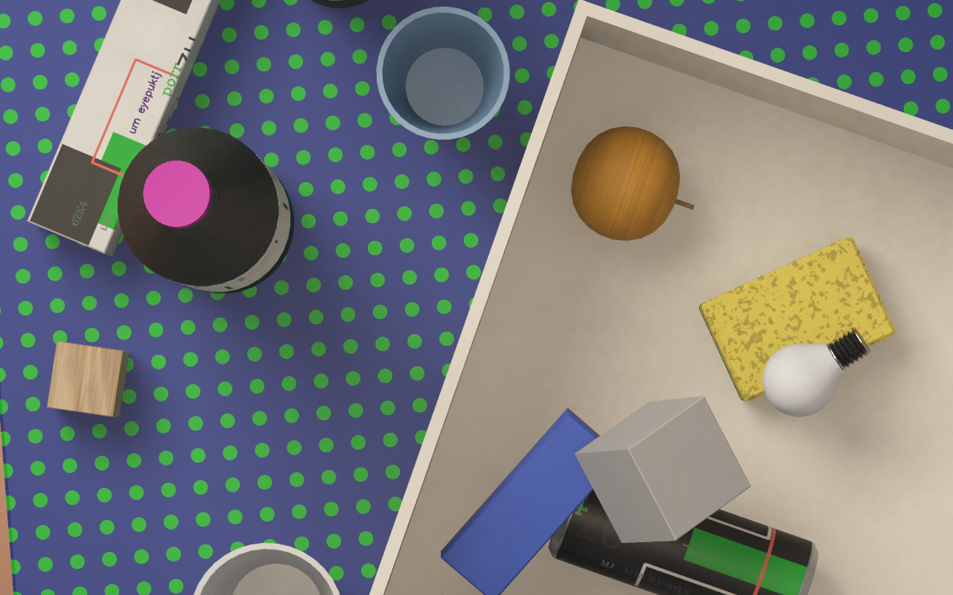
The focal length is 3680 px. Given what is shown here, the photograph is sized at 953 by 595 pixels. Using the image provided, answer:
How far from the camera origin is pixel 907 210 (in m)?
1.96

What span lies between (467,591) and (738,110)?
0.965ft

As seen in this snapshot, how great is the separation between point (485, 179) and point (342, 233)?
81 millimetres

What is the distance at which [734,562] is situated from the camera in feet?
6.24

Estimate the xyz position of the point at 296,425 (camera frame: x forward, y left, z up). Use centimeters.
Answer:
(196.1, 9.6, -6.8)

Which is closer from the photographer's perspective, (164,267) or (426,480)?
(164,267)

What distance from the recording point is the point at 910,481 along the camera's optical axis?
1957mm

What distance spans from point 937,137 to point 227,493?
424 millimetres

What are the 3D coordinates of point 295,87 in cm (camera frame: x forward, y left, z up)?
(196.5, 9.6, 11.2)

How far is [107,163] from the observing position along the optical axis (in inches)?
75.65

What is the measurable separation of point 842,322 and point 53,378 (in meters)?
0.41

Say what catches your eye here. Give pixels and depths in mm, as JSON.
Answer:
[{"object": "can", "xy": [690, 558], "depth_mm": 1903}, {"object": "bulb", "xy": [809, 373], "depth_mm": 1893}]

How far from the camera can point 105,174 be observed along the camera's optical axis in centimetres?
192.1

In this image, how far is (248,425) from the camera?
77.19 inches

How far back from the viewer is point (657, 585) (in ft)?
6.28

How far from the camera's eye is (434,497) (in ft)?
6.42
